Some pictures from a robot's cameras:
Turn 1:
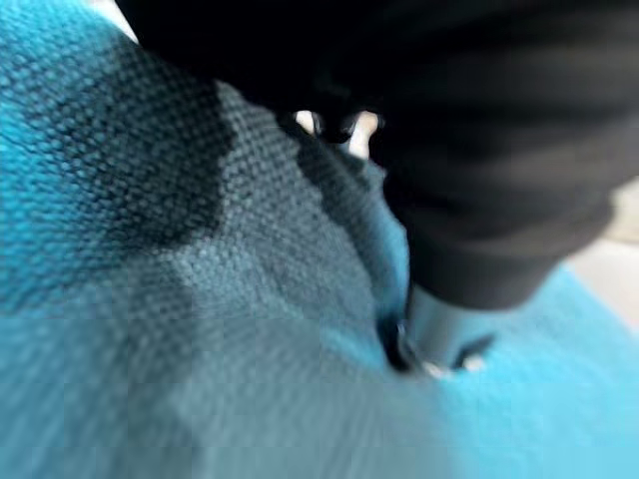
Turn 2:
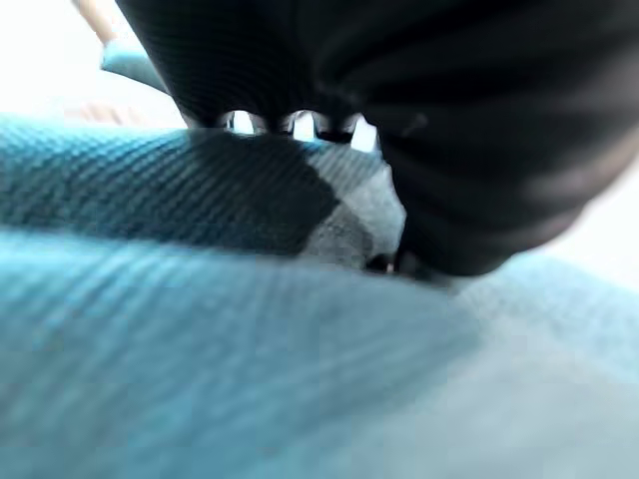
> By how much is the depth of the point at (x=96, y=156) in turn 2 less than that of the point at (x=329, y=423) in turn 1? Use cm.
2.4
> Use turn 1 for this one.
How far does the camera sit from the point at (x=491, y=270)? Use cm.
6.9
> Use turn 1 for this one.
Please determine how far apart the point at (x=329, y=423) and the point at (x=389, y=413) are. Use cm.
2.2
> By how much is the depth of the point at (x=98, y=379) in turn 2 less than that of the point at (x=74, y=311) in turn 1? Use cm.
3.5
